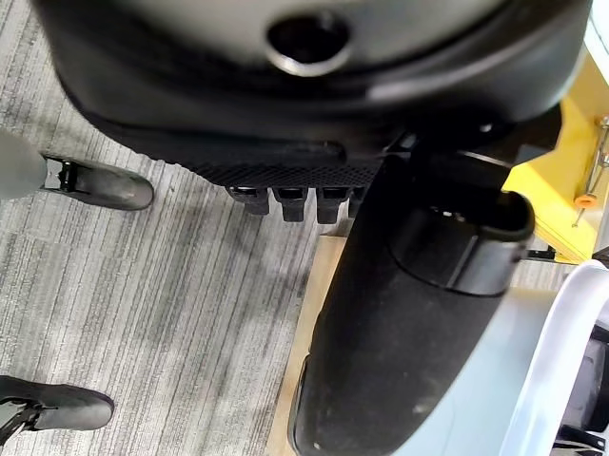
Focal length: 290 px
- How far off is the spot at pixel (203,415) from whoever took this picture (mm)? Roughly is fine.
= 576
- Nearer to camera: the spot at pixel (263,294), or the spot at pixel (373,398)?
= spot at pixel (373,398)
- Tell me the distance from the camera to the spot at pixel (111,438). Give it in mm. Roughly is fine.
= 515
